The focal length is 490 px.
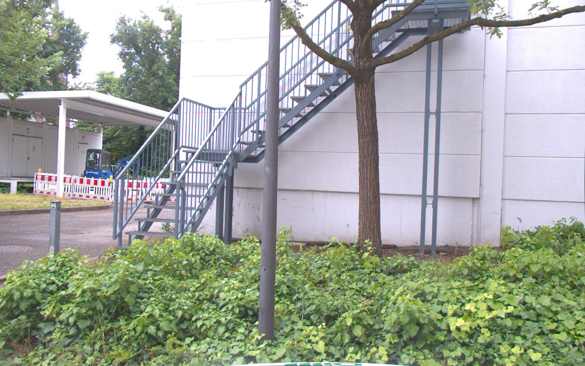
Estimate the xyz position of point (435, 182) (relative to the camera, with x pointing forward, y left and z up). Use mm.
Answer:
(9264, -2600, -49)

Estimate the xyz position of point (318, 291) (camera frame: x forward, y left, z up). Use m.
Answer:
(4.49, -0.19, -0.97)

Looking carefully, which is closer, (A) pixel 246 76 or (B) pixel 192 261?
(B) pixel 192 261

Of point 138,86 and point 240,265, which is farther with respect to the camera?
point 138,86

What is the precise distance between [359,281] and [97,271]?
2458mm

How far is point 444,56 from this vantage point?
880 cm

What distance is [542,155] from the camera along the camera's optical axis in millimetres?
8987

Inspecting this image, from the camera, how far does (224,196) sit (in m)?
9.80

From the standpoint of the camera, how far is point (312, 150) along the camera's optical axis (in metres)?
9.99

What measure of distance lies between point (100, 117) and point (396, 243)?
25326mm

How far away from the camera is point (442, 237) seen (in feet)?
30.4

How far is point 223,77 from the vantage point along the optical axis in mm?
10604

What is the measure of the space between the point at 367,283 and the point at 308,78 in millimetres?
4990

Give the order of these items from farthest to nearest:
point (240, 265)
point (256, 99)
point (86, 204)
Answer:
point (86, 204), point (256, 99), point (240, 265)

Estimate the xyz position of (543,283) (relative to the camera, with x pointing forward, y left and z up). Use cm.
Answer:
(340, -170, -68)

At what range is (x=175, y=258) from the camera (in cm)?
536

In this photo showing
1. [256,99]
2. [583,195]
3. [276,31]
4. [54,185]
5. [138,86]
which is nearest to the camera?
[276,31]

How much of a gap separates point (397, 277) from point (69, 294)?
299 centimetres

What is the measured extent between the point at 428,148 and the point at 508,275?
509 cm

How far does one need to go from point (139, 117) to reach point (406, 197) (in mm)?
23444

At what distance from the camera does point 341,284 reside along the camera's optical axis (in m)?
4.76

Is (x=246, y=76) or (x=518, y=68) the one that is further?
(x=246, y=76)

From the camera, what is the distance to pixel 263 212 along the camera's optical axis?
34.0 ft
